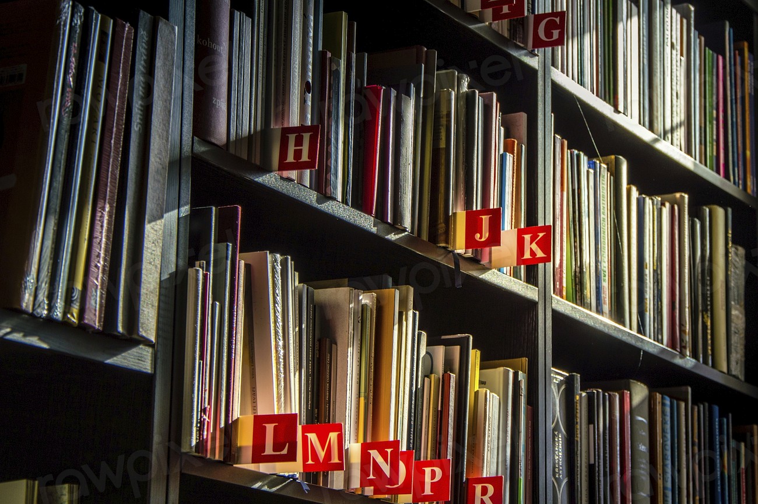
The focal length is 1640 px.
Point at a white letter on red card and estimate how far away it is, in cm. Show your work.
Position in the image: (322, 447)
Edge pixels: (320, 423), (325, 470)
Span in pixels = √((325 − 320)² + (470 − 423)²) = 47 px
Physical span ≈ 5.0 cm
Depth = focal length × physical span ÷ span in pixels = 1640 × 5.0 ÷ 47 = 174.5 cm
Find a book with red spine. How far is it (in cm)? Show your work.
Position in the image: (108, 177)
Edge pixels: (90, 326), (124, 24)
Span in pixels = √((124 − 90)² + (326 − 24)²) = 304 px
Physical span ≈ 28.6 cm
Depth = focal length × physical span ÷ span in pixels = 1640 × 28.6 ÷ 304 = 154.3 cm
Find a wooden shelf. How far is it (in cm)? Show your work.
Position in the image: (360, 220)
Edge pixels: (193, 150), (536, 298)
Span in pixels = √((536 − 193)² + (298 − 150)²) = 374 px
Physical span ≈ 43.3 cm
Depth = focal length × physical span ÷ span in pixels = 1640 × 43.3 ÷ 374 = 189.9 cm
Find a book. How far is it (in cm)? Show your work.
Position in the image: (129, 189)
Edge pixels: (116, 332), (148, 14)
Span in pixels = √((148 − 116)² + (332 − 14)²) = 320 px
Physical span ≈ 30.6 cm
Depth = focal length × physical span ÷ span in pixels = 1640 × 30.6 ÷ 320 = 156.8 cm
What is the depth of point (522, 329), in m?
2.19
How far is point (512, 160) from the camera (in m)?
2.21
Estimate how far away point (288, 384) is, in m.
1.77
